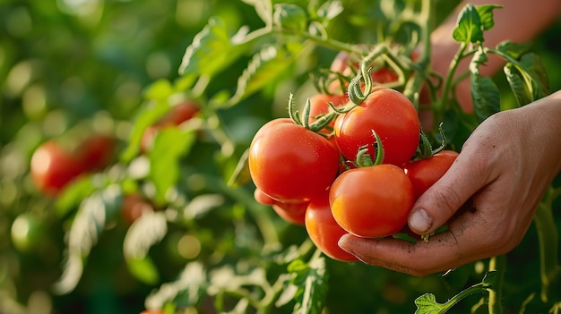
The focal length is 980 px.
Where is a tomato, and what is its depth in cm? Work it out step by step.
Pixel: (291, 162)
Opposite edges: (250, 144), (332, 179)
Apparent size = sqrt((332 - 250)^2 + (179 - 144)^2) = 89 px
Actual size: about 6.5 cm
Depth = focal length * actual size / apparent size = 980 * 6.5 / 89 = 71.6 cm
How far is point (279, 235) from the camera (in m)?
1.068
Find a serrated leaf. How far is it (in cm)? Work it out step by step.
Pixel: (86, 233)
Opposite edges: (58, 292), (111, 185)
Apparent size = sqrt((111 - 58)^2 + (292 - 185)^2) = 119 px
Actual size: about 12.9 cm
Depth = focal length * actual size / apparent size = 980 * 12.9 / 119 = 106.2 cm
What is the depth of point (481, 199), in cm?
68.6
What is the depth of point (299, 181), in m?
0.708
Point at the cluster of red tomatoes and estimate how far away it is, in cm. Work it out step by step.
Pixel: (345, 169)
Opposite edges: (255, 185), (456, 153)
Apparent size = sqrt((456 - 255)^2 + (185 - 153)^2) = 204 px
Actual size: about 14.5 cm
Depth = focal length * actual size / apparent size = 980 * 14.5 / 204 = 69.7 cm
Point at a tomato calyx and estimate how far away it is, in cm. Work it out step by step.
Pixel: (306, 116)
Opposite edges: (289, 109), (331, 122)
Apparent size = sqrt((331 - 289)^2 + (122 - 109)^2) = 44 px
Actual size: about 3.2 cm
Depth = focal length * actual size / apparent size = 980 * 3.2 / 44 = 71.3 cm
